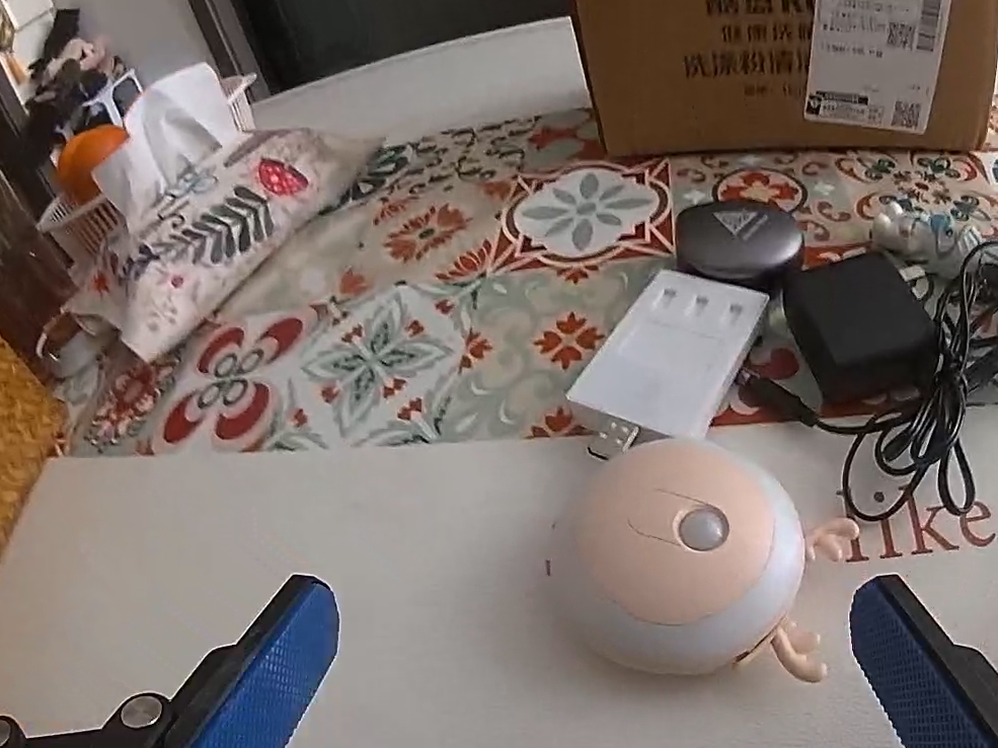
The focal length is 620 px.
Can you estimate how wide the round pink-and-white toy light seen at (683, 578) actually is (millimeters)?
I'd estimate 71 mm.
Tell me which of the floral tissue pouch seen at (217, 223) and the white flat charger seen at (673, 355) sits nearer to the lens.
The white flat charger is closer.
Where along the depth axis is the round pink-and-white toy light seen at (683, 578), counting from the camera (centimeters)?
Roughly 15.2 cm.
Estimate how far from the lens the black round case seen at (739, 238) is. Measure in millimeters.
Somewhere near 242 mm.
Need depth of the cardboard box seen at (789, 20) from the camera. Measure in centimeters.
It's roughly 26.4 cm from the lens.
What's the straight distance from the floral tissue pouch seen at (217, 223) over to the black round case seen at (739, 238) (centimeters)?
About 30.5 cm.
